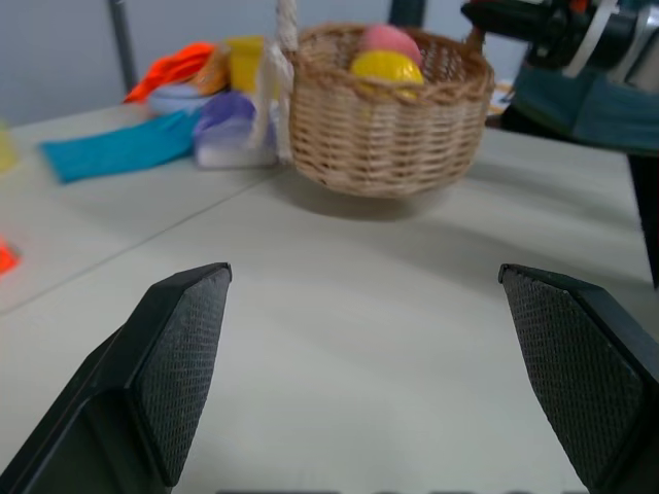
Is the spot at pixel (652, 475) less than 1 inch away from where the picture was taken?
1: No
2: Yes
1
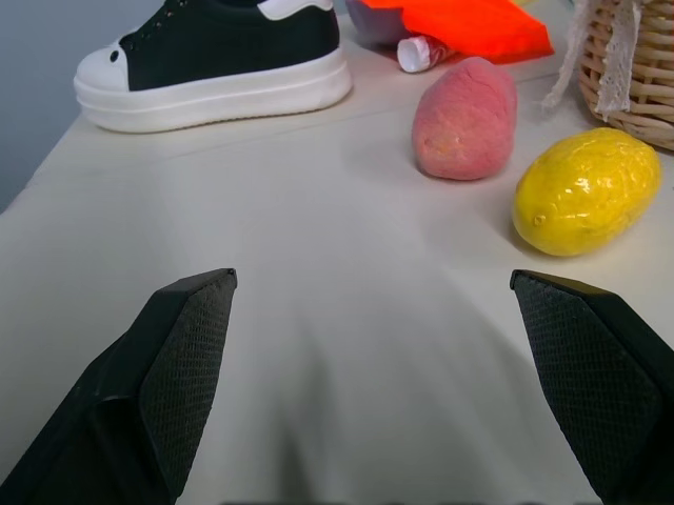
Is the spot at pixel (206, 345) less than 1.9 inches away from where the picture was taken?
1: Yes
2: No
2
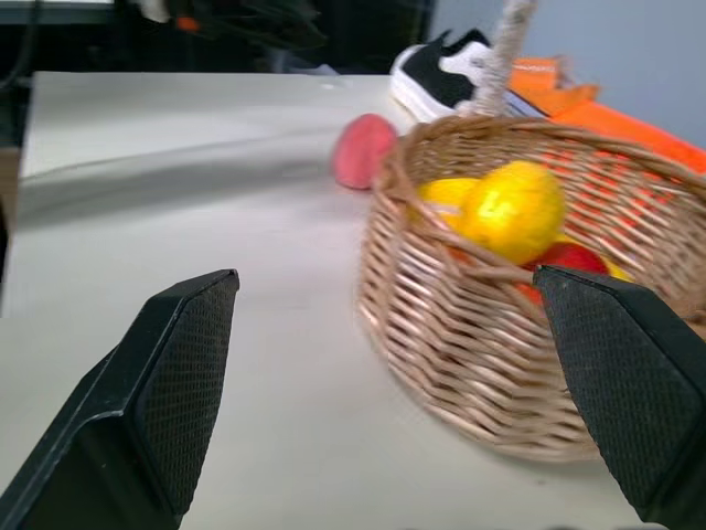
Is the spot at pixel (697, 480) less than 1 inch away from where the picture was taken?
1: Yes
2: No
2
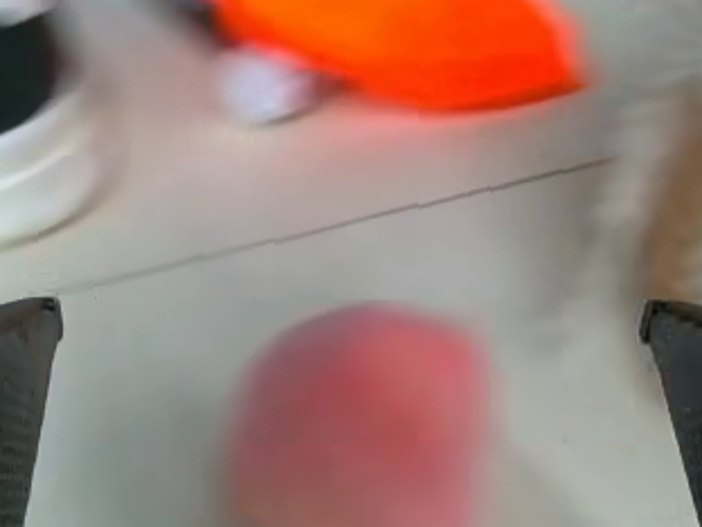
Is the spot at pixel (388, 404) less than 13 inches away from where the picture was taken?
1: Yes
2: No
1
